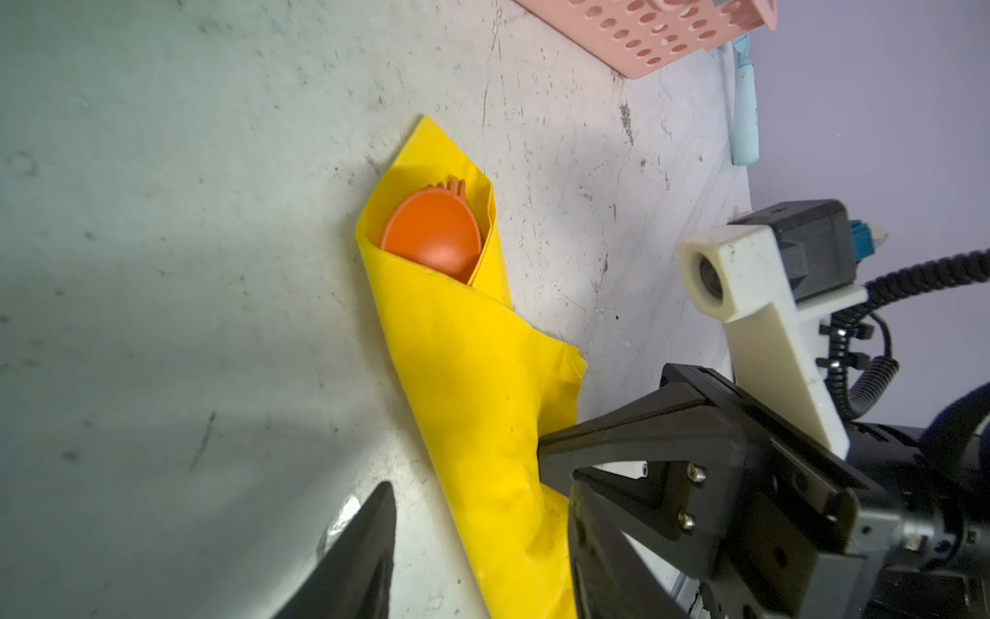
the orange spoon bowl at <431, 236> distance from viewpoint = 117 mm
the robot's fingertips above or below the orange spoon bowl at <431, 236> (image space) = Below
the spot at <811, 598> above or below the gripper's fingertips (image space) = Below
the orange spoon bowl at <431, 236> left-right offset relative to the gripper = Left by 17 mm
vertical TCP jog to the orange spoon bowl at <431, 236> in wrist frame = Up by 54 mm
